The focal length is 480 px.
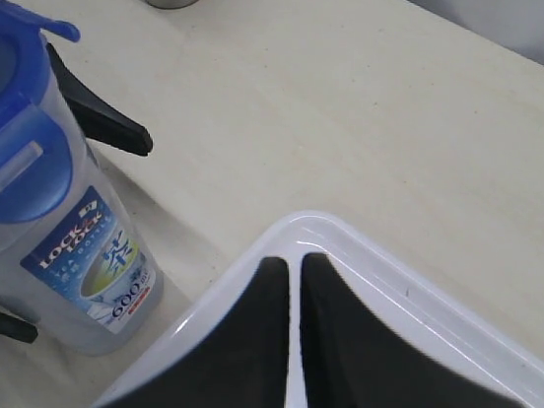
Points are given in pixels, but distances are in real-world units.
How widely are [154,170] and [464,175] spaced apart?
0.215 meters

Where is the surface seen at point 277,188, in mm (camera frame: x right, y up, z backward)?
(4, 11, -332)

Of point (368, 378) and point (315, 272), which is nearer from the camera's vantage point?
point (368, 378)

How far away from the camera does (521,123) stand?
351mm

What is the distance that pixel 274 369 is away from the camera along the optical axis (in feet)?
0.226

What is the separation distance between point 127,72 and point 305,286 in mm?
357

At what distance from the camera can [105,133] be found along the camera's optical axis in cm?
23.1

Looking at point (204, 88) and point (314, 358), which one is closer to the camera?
point (314, 358)

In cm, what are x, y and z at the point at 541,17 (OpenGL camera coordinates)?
(21.0, 14.6, -37.3)

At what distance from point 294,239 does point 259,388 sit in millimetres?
245

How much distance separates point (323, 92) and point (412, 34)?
104mm

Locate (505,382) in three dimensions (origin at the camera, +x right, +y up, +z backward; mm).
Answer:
(119, -91, -254)

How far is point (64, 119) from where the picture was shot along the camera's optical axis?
0.163 meters

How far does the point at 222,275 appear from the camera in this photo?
293mm

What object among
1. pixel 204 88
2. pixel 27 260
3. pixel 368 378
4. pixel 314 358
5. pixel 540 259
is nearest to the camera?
pixel 368 378

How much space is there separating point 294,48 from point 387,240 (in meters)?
0.198

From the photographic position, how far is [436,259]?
296 millimetres

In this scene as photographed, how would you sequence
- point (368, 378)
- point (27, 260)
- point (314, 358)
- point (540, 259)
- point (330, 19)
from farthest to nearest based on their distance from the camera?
point (330, 19) → point (540, 259) → point (27, 260) → point (314, 358) → point (368, 378)

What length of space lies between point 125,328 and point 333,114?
209 millimetres

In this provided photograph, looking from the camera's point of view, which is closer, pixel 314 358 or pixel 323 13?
pixel 314 358

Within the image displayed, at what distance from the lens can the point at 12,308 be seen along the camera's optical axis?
7.92 inches

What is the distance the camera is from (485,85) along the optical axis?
0.375 metres

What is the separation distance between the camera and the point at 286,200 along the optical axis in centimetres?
32.6
